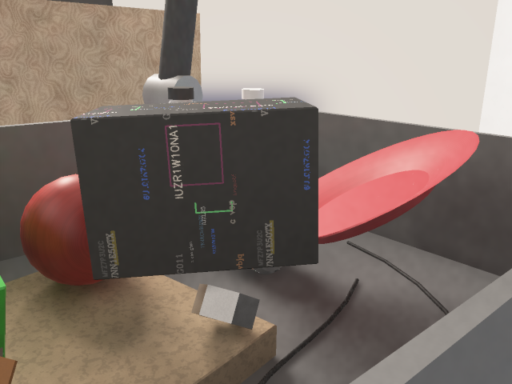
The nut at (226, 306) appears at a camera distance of two hundred fifty-four millimetres.
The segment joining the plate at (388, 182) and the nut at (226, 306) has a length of one hundred sixty-two millimetres.
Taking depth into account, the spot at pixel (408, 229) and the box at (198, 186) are two hundred ninety-one millimetres apart.
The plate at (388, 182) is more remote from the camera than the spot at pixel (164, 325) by sixty-six millimetres.
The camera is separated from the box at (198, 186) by two hundred twenty-seven millimetres.
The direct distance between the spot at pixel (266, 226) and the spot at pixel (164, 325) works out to ninety-seven millimetres.
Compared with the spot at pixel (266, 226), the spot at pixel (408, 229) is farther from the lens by two hundred twenty-one millimetres.
